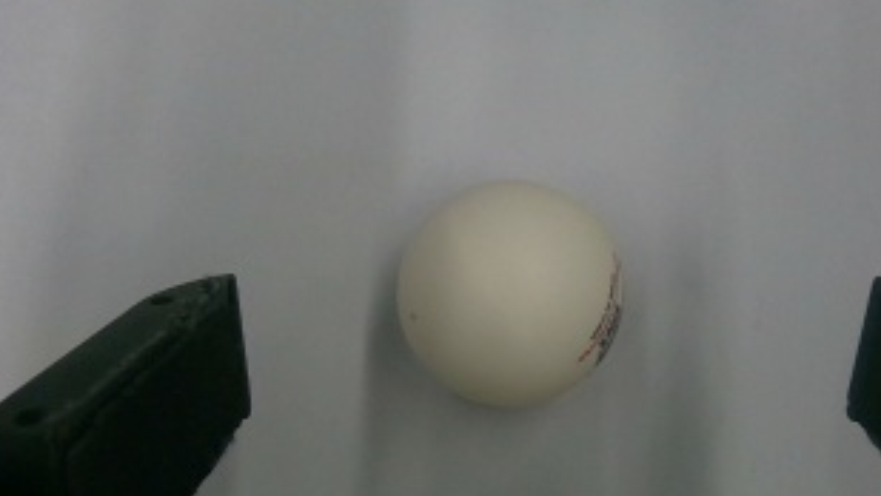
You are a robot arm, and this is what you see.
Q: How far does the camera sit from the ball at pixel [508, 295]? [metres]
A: Its depth is about 0.098 metres.
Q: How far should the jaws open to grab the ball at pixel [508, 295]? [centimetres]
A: The ball at pixel [508, 295]: about 3.8 centimetres.
